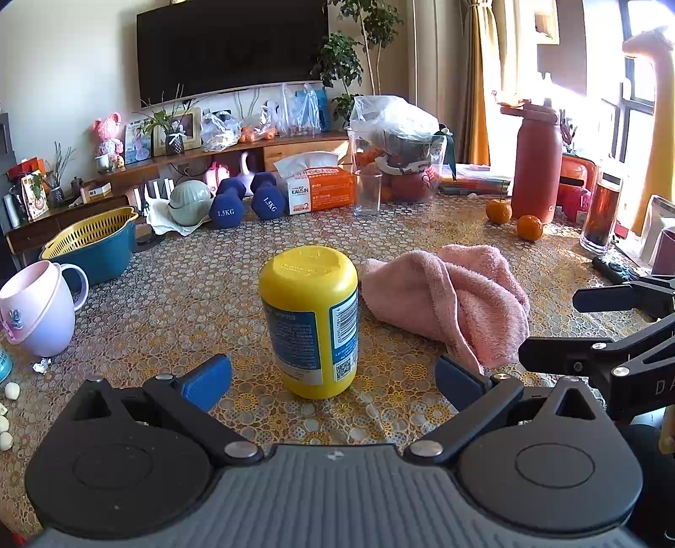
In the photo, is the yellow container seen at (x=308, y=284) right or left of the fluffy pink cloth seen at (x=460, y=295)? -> left
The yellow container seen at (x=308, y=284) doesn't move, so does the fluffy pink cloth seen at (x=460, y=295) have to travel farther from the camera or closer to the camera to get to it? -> closer
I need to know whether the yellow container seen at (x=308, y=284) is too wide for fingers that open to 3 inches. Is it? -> No
